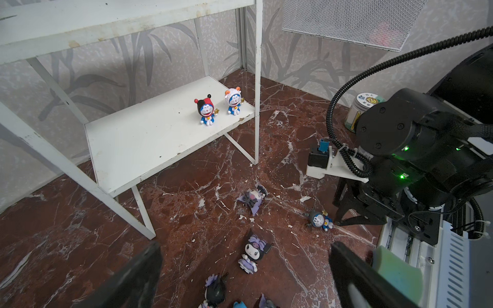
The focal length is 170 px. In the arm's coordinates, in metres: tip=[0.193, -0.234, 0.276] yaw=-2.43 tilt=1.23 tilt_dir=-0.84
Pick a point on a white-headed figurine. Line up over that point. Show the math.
White-headed figurine: pixel (233, 96)
Where the gripper would land: (249, 304)
Error right in the picture ≈ -0.021 m
Error up in the picture ≈ 0.264 m
Picture right, in the arm's axes = (cos(yaw), sin(yaw)) = (cos(-2.43), sin(-2.43)) = (-0.757, -0.653)
Picture up, in the arm's axes = (-sin(yaw), cos(yaw)) = (0.653, -0.757)
Move = error right · picture right + error up · picture up = -0.021 · (-0.757, -0.653) + 0.264 · (0.653, -0.757) = (0.188, -0.186) m
Target = tip + move = (0.193, -0.234) + (0.188, -0.186) = (0.381, -0.420) m
Distance to move = √(0.188² + (-0.186)²) = 0.264 m
Lined up already (within 0.02 m)? 0.264 ≥ 0.02, so no
